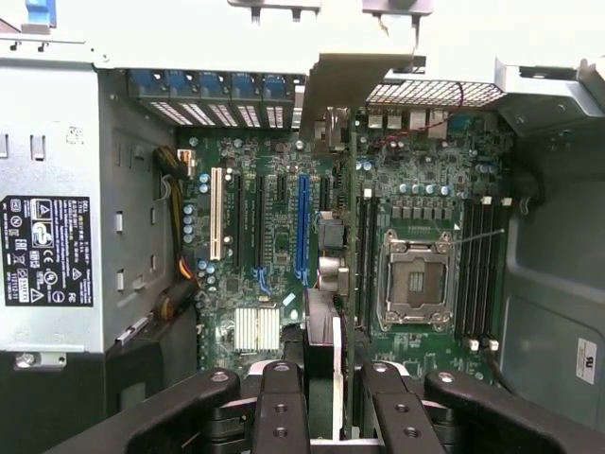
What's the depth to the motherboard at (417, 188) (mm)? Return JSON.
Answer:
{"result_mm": 357}
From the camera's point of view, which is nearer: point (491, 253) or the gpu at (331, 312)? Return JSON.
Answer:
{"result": "gpu at (331, 312)"}
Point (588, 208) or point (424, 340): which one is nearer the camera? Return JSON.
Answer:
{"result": "point (588, 208)"}
